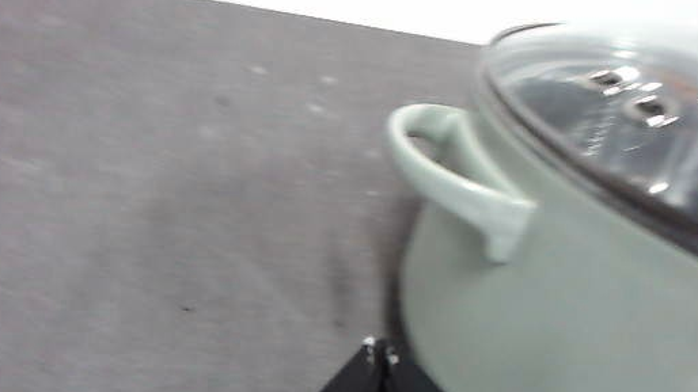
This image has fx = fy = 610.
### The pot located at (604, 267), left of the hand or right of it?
Right

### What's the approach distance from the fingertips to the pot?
48 mm

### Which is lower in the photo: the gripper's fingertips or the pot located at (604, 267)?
The gripper's fingertips

